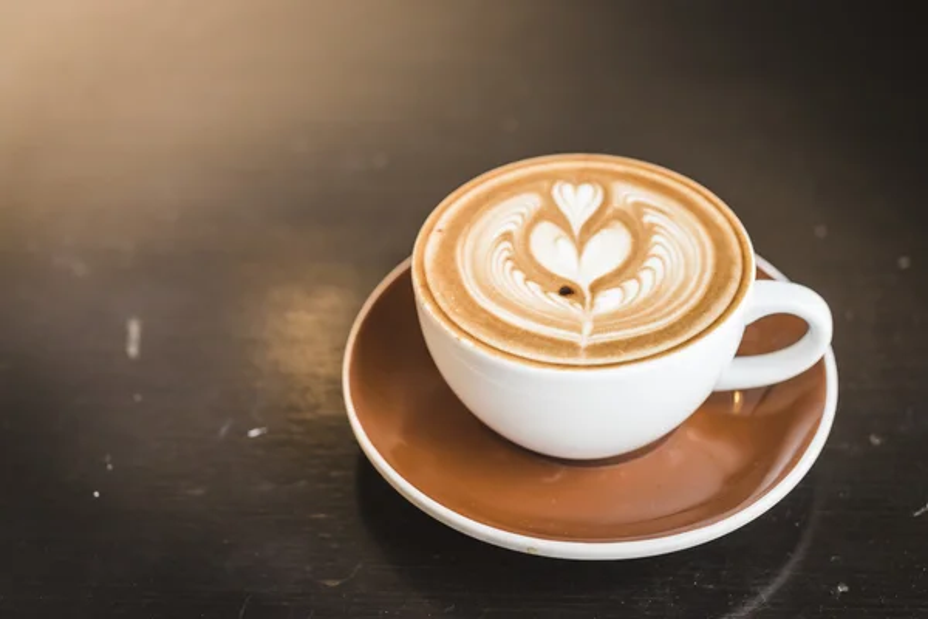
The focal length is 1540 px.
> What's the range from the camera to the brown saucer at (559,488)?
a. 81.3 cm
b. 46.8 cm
b
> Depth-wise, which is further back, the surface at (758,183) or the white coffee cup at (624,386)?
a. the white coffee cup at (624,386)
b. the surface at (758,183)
b
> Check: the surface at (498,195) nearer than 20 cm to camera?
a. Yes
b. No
b
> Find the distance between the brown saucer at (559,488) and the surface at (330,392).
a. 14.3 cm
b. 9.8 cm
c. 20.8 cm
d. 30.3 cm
b
